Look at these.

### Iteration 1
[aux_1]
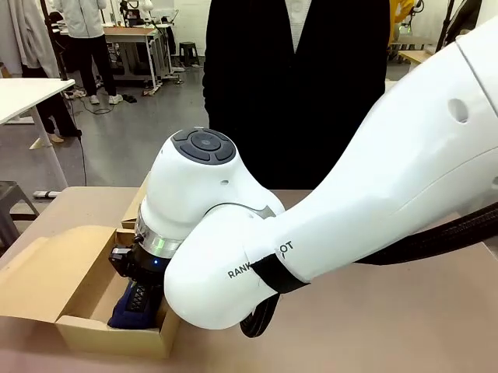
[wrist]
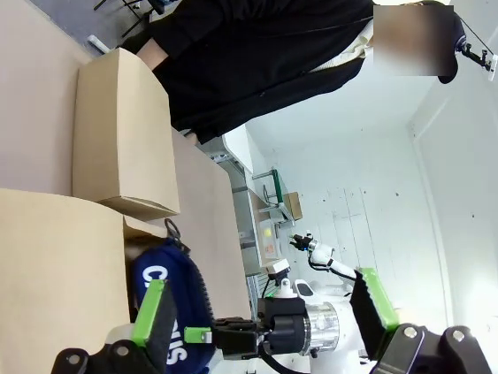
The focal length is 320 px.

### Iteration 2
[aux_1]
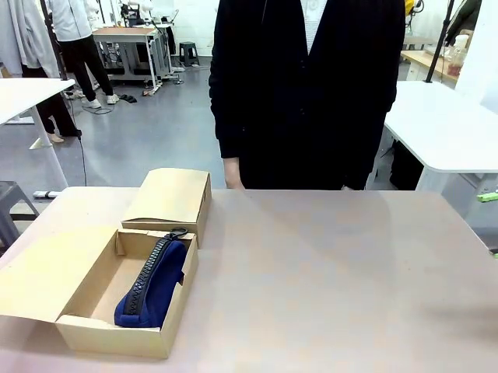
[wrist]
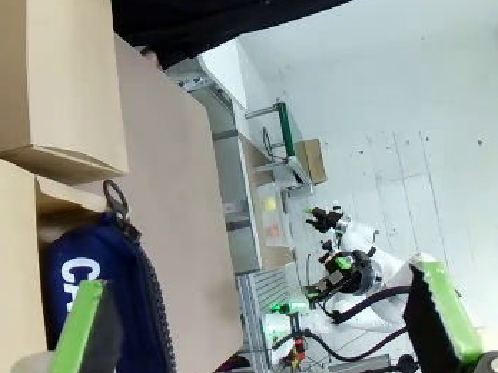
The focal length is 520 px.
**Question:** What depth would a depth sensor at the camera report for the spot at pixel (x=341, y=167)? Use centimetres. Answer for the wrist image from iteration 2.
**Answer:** 343.5 cm.

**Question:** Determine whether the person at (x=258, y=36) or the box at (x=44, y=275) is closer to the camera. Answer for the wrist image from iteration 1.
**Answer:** The box.

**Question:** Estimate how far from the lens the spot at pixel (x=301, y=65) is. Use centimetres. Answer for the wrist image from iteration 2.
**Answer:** 358.0 cm.

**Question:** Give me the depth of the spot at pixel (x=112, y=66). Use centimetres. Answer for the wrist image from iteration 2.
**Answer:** 55.0 cm.

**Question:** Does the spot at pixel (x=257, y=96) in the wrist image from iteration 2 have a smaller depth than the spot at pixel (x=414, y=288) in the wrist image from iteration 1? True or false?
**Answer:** True.

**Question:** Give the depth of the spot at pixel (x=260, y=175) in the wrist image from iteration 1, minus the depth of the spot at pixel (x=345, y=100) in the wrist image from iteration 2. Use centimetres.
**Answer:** -120.8 cm.

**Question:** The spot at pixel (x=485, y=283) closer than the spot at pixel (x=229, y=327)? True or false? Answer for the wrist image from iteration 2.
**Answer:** False.

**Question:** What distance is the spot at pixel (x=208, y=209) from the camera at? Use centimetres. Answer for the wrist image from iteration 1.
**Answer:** 97.5 cm.

